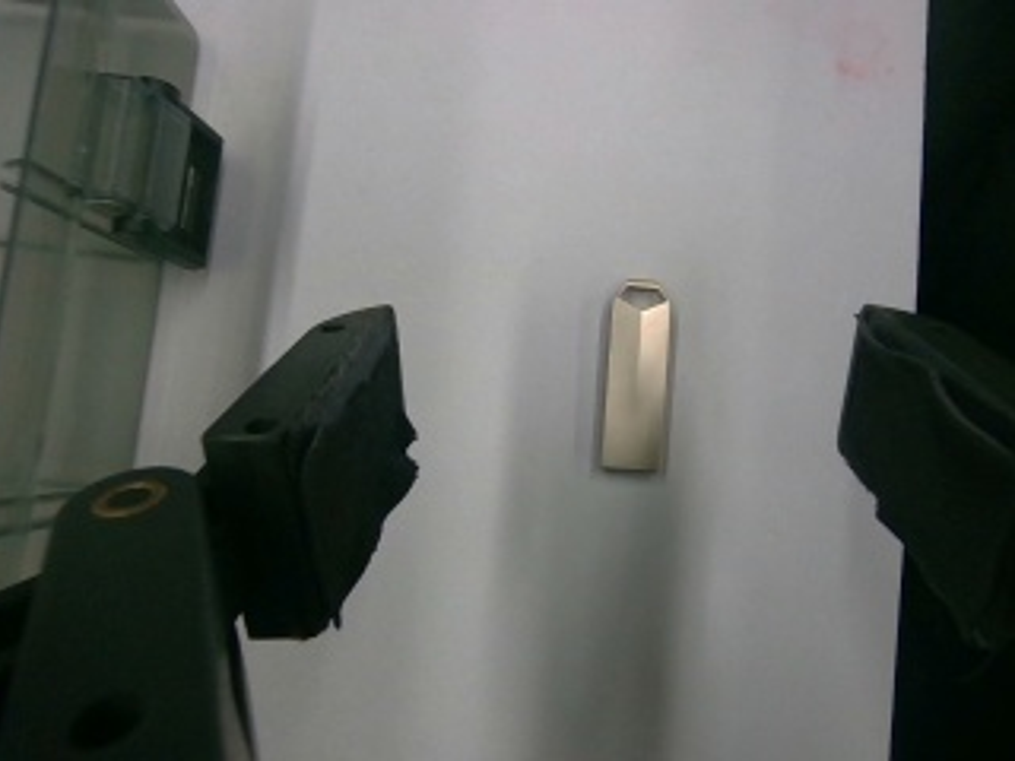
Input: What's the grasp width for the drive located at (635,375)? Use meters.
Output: 0.012 m.
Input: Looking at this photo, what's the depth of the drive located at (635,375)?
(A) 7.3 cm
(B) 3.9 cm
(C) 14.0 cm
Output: C
